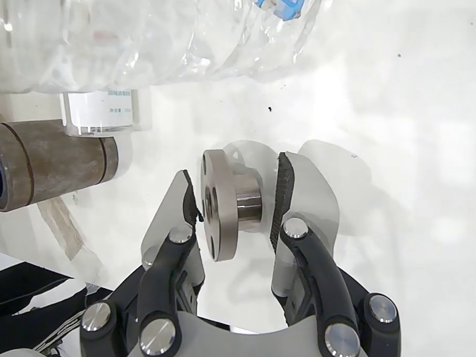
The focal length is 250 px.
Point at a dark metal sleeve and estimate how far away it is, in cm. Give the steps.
Pixel: (41, 159)
Edge pixels: (35, 121), (56, 197)
Size in the image = sqrt((56 - 35)^2 + (197 - 121)^2) = 79 px
True size: about 4.8 cm
Depth = focal length * true size / size in the image = 250 * 4.8 / 79 = 15.2 cm
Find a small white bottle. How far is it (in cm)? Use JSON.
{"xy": [105, 109], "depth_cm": 14.7}
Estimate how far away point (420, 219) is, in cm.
11.5
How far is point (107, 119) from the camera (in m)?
0.15
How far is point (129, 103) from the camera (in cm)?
16.0
